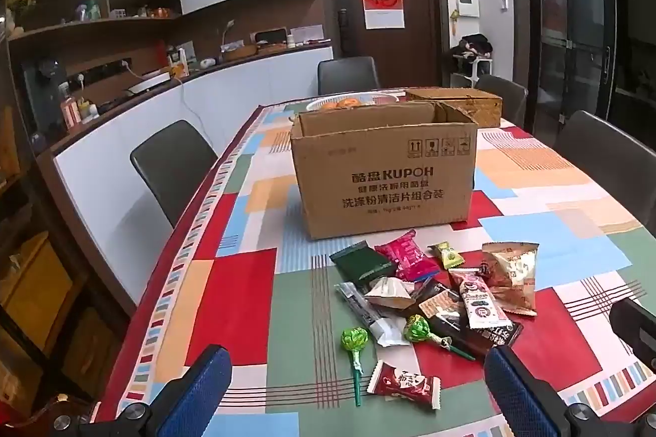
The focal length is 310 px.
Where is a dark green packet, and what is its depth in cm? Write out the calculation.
Location: (360, 264)
Edge pixels: (341, 274), (383, 255)
Size in the image = √((383 - 341)² + (274 - 255)²) = 46 px
Real size ≈ 5.6 cm
Distance = focal length × real size / size in the image = 310 × 5.6 / 46 = 37.7 cm
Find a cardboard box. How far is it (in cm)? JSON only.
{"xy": [399, 164], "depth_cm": 36.2}
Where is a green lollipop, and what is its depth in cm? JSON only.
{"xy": [354, 338], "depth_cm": 28.3}
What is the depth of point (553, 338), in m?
0.273
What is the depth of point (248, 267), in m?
0.405
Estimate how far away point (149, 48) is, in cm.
144.8
